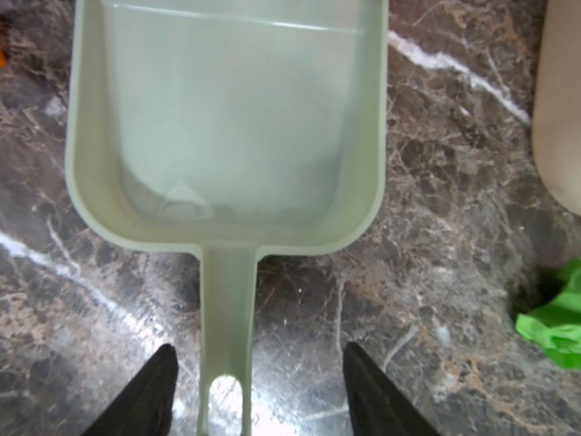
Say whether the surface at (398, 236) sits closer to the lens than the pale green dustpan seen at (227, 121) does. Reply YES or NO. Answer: NO
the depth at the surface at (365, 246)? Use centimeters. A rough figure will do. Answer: 13 cm
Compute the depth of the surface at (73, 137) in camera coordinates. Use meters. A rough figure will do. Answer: 0.08 m
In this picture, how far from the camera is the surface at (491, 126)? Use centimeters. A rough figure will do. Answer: 14 cm
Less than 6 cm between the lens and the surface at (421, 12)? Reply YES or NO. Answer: NO
